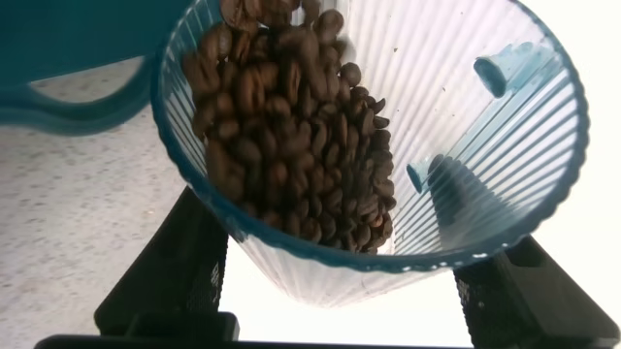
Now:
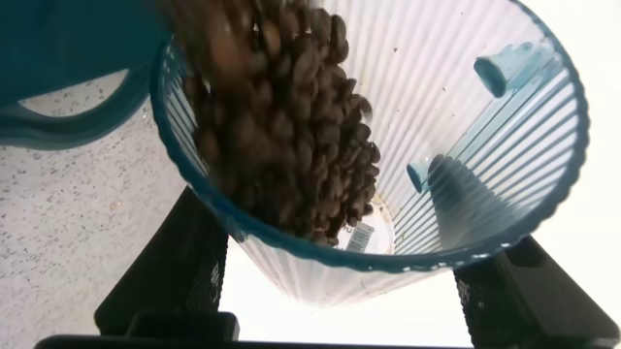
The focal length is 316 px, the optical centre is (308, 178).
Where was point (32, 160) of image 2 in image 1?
[66, 165]
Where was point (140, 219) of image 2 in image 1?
hidden
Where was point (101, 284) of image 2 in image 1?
hidden
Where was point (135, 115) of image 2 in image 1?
hidden
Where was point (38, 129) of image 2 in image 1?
[48, 113]
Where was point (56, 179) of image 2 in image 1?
[89, 186]
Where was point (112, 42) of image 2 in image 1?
[125, 31]
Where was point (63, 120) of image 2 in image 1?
[74, 106]
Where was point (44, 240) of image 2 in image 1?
[79, 247]
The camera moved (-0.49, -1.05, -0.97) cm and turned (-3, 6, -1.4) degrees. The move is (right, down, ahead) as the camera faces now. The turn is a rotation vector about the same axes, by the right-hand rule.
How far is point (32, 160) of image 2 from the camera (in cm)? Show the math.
Same point in image 1: (66, 165)
Lens distortion: small
Without the rotation = (66, 165) rotated by (3, -6, 1.4) degrees = (8, 139)
Parallax in x = 8 - 32 = -24 px
Pixels from centre = 8 - 308 = -300 px
Depth = (focal length * move right - pixels from centre * move ahead) / parallax = (316 * (-0.49) - (-300) * (-0.97)) / (-24) = (-154.84 - 291) / (-24) = -445.84 / (-24) = 18.6 cm
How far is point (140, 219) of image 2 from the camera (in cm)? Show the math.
Same point in image 1: hidden, so can't triangulate
Depth ~ 36.1 cm
